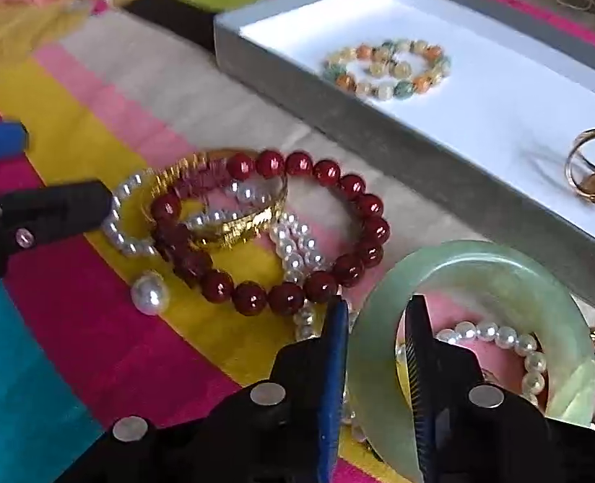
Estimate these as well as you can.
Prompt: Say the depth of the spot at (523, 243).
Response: Roughly 154 millimeters.

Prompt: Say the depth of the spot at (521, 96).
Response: Roughly 225 millimeters.

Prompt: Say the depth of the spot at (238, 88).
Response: Roughly 234 millimeters.

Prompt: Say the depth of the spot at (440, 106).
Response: Roughly 218 millimeters.

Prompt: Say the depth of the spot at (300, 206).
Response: Roughly 181 millimeters.

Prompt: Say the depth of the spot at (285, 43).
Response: Roughly 256 millimeters.

